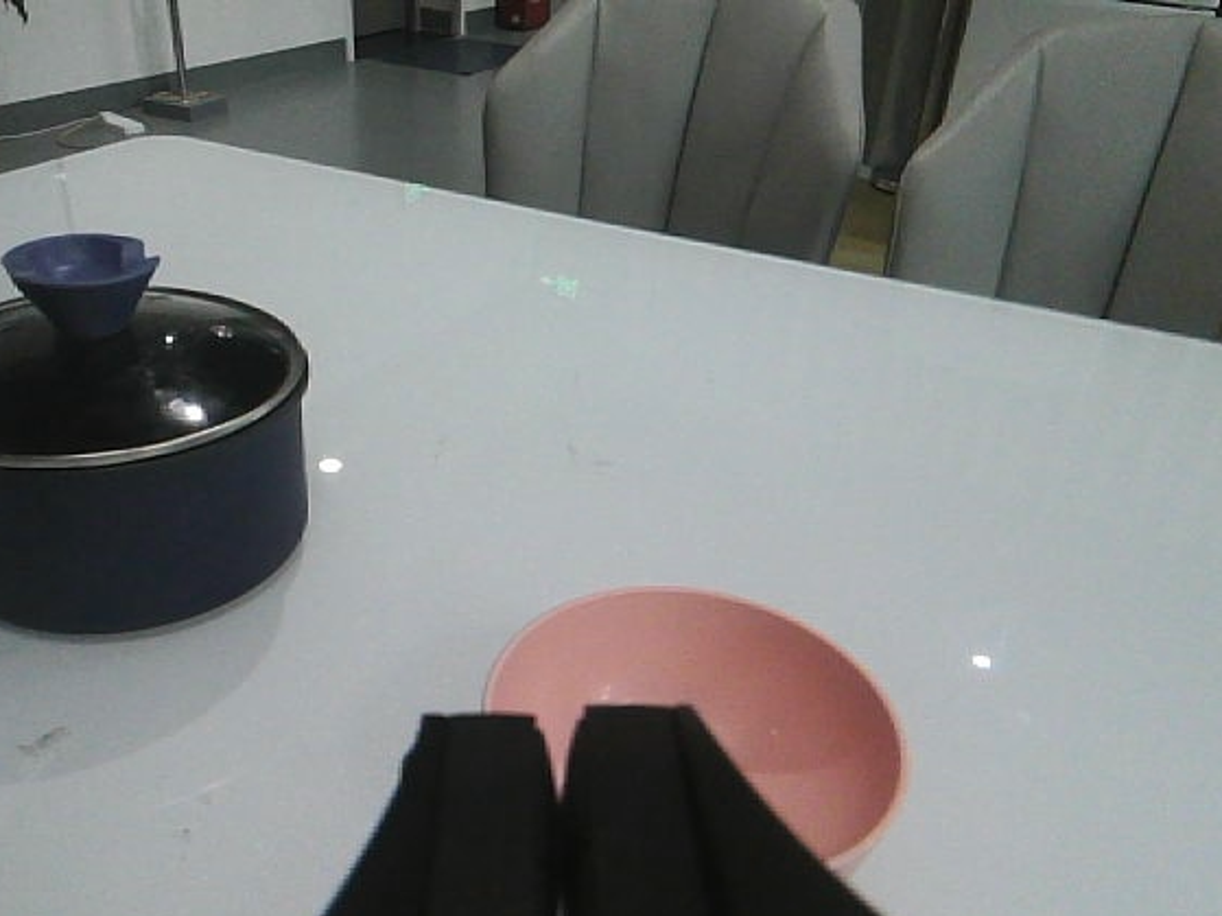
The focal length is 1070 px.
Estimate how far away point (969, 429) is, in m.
0.66
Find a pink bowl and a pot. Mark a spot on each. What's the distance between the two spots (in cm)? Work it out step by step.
Pink bowl: at (785, 700), depth ≈ 39.6 cm
Pot: at (110, 482), depth ≈ 40.9 cm
Gap across the image ≈ 26.5 cm
Depth gap = 40.9 - 39.6 = 1.3 cm
Total distance = sqrt(gap across the image^2 + depth gap^2) = sqrt(26.5^2 + 1.3^2) = 26.5 cm
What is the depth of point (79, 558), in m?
0.42
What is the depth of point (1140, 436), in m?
0.66
